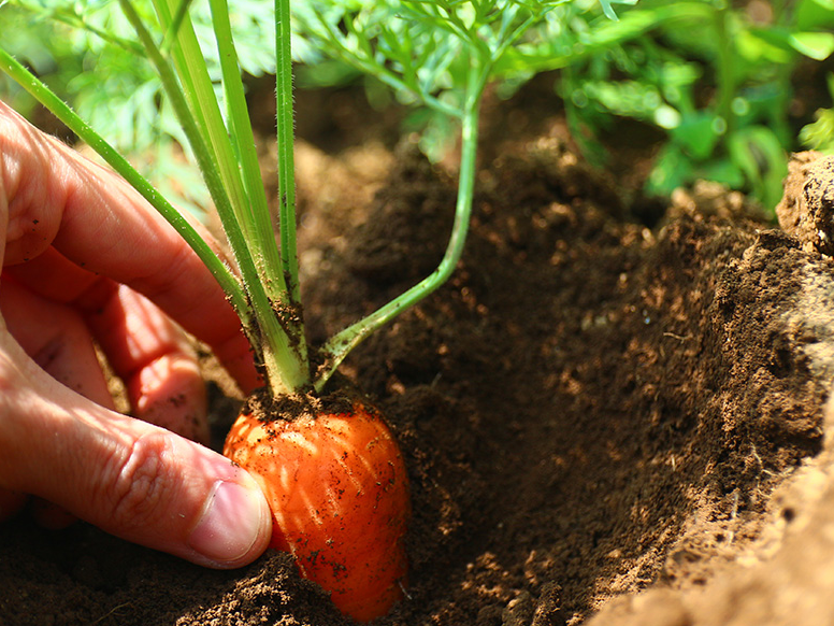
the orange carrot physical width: 0.031m
